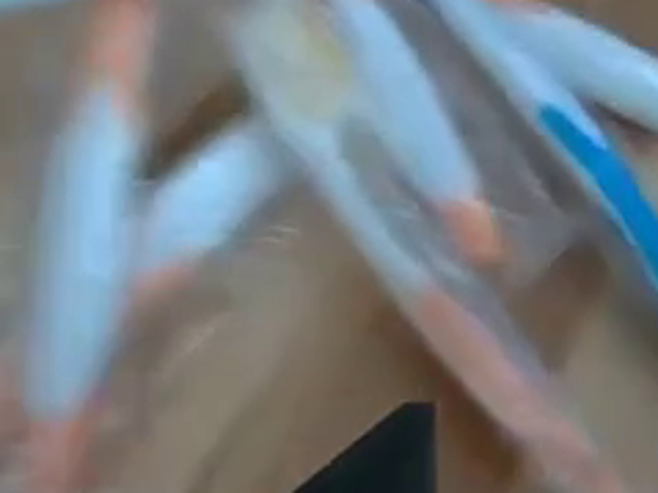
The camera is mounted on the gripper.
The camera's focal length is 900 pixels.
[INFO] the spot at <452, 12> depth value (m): 0.195
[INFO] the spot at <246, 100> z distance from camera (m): 0.189
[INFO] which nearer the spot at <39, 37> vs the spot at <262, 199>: spot at <262, 199>
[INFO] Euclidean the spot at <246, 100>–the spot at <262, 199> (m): 0.027
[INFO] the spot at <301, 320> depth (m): 0.157
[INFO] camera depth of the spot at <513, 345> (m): 0.153
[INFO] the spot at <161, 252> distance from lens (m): 0.165
